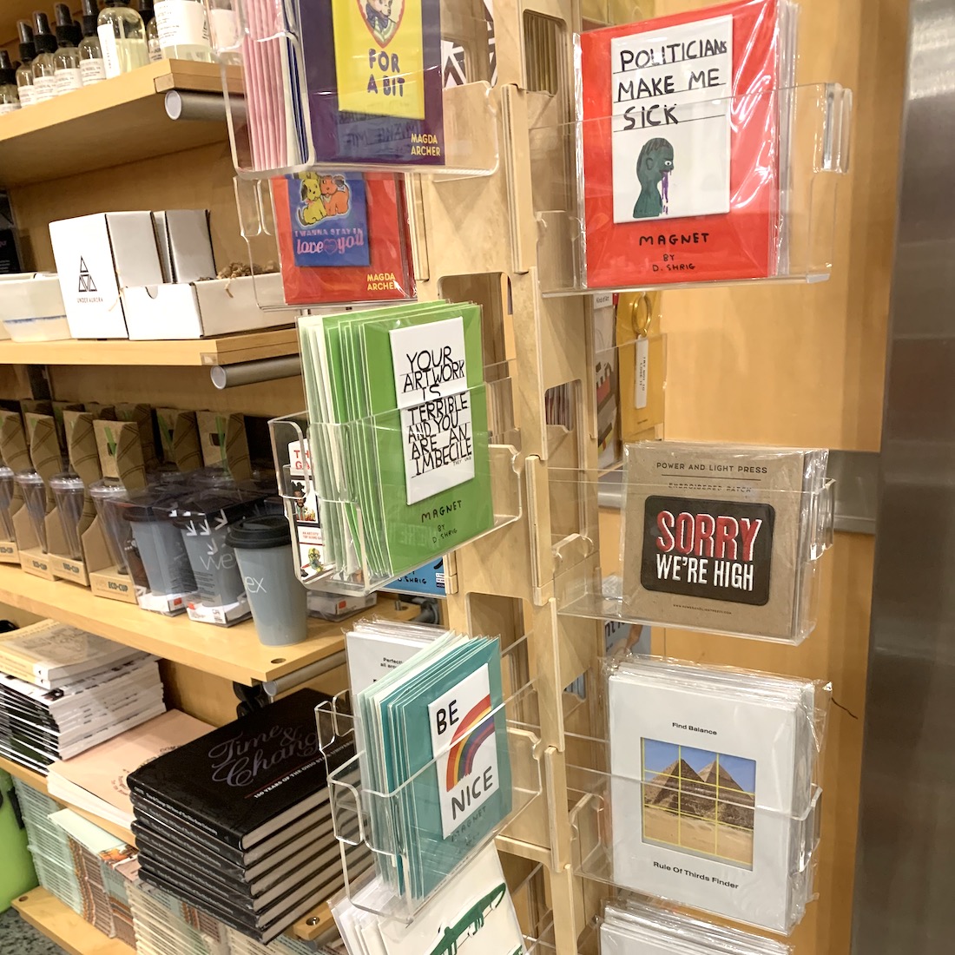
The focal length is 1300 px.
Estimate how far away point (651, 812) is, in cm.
84.6
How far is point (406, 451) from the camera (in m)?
0.71
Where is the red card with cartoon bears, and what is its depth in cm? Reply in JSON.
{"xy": [342, 238], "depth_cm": 83.1}
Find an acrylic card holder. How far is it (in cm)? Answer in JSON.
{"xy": [690, 238], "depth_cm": 73.4}
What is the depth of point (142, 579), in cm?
114.6
